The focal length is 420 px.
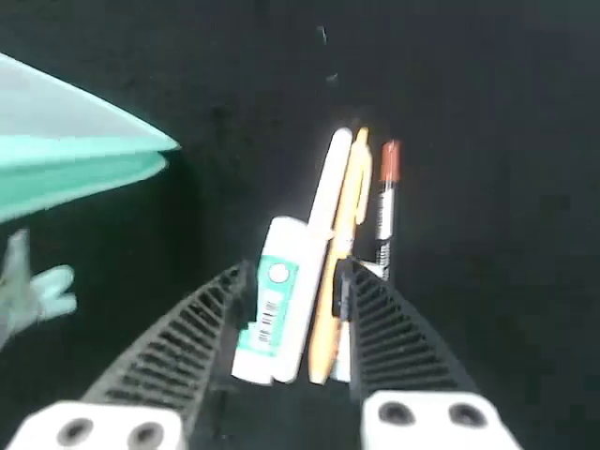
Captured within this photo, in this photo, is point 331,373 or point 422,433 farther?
point 331,373

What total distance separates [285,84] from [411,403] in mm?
217

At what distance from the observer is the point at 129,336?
21.9 cm

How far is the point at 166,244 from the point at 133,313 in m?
0.039

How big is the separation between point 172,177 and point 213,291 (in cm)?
13.1

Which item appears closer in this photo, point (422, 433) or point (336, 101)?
point (422, 433)

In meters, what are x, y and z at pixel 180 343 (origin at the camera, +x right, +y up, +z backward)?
(-0.031, -0.028, -0.102)

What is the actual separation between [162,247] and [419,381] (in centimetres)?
17.5

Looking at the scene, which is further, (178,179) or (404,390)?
(178,179)

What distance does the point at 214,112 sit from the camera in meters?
0.249

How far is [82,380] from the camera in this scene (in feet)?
0.696

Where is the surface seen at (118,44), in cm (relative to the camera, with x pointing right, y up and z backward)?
(-11.2, 10.7, -25.0)

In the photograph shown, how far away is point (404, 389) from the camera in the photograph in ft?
0.291

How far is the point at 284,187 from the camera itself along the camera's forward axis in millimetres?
244

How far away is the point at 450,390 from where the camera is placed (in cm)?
8.6

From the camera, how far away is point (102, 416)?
0.242ft

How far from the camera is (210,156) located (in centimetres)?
24.3

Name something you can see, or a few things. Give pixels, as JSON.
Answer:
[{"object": "brown-capped pen", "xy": [386, 198]}, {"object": "orange pen", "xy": [352, 202]}, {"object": "green label", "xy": [271, 314]}, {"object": "white pen", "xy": [322, 202]}]
